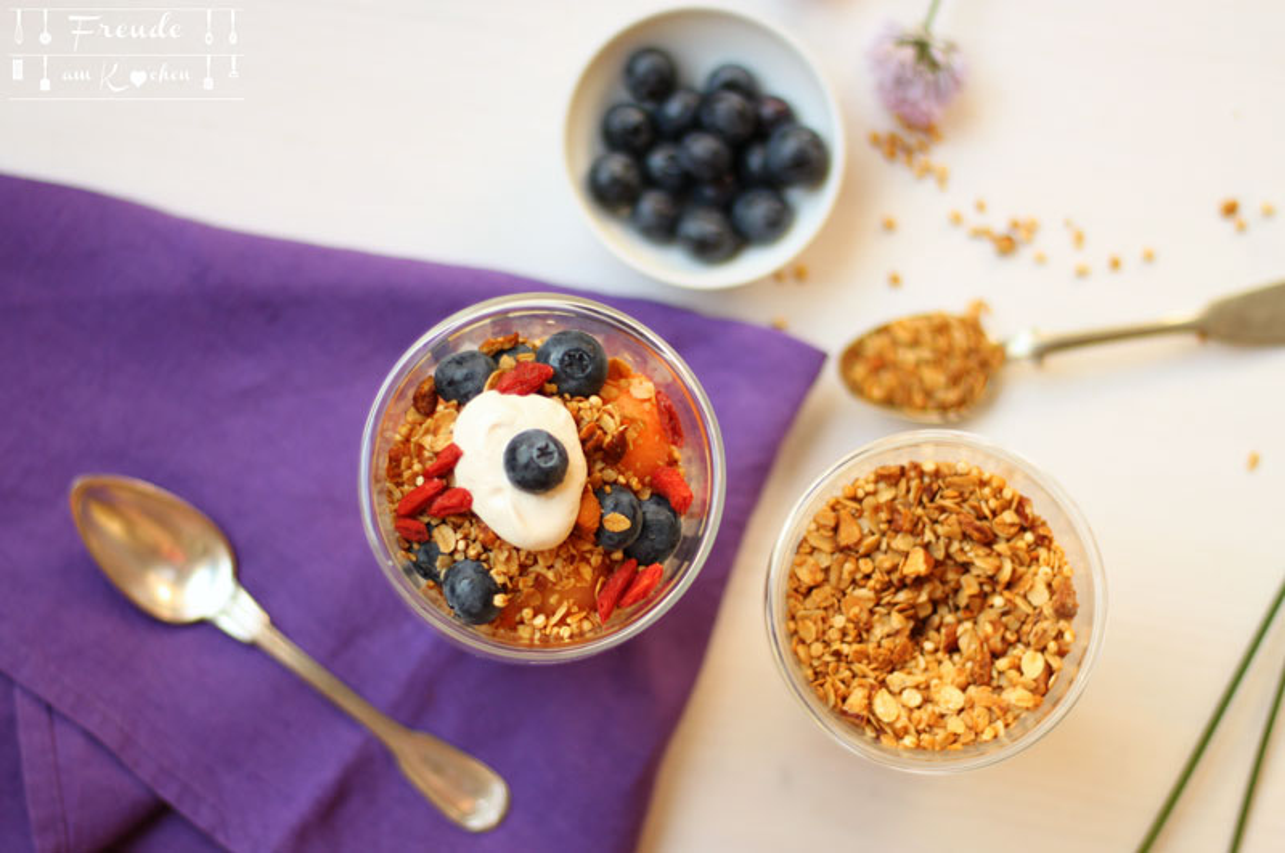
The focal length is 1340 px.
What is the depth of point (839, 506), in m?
0.325
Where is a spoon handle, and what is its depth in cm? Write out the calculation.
Position in the image: (407, 746)
Edges: (259, 633), (503, 816)
Apparent size = √((503 − 259)² + (816 − 633)²) = 305 px
Actual size ≈ 7.8 cm
Distance = focal length × actual size / apparent size = 1340 × 7.8 / 305 = 34.3 cm
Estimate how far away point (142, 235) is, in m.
0.347
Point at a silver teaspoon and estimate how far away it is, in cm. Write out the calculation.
Position in the image: (212, 593)
Edges: (74, 484), (501, 818)
Apparent size = √((501 − 74)² + (818 − 484)²) = 542 px
Actual size ≈ 13.8 cm
Distance = focal length × actual size / apparent size = 1340 × 13.8 / 542 = 34.1 cm
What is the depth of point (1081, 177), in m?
0.367
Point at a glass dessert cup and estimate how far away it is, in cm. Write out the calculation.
Position in the image: (615, 346)
Edges: (362, 436), (722, 487)
Apparent size = √((722 − 362)² + (487 − 436)²) = 364 px
Actual size ≈ 8.8 cm
Distance = focal length × actual size / apparent size = 1340 × 8.8 / 364 = 32.4 cm
